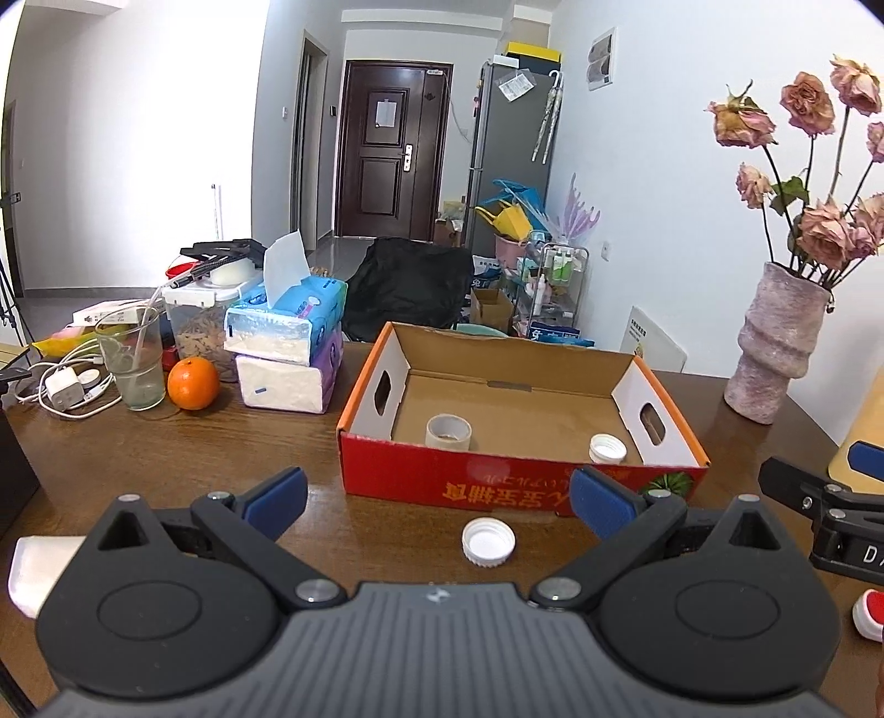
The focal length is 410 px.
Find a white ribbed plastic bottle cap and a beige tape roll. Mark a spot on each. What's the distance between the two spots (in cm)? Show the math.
White ribbed plastic bottle cap: pixel (489, 541), depth: about 30.1 cm
Beige tape roll: pixel (448, 431), depth: about 42.5 cm
Offset across the image: about 7.6 cm
Depth offset = 42.5 - 30.1 = 12.4 cm
Distance = sqrt(offset across the image^2 + depth offset^2) = sqrt(7.6^2 + 12.4^2) = 14.5 cm
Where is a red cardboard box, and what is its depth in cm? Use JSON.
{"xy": [514, 486], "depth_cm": 32.4}
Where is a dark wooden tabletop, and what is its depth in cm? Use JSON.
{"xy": [165, 458], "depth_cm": 34.4}
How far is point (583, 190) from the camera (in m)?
2.050
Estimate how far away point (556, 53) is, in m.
2.304
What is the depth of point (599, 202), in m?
1.827
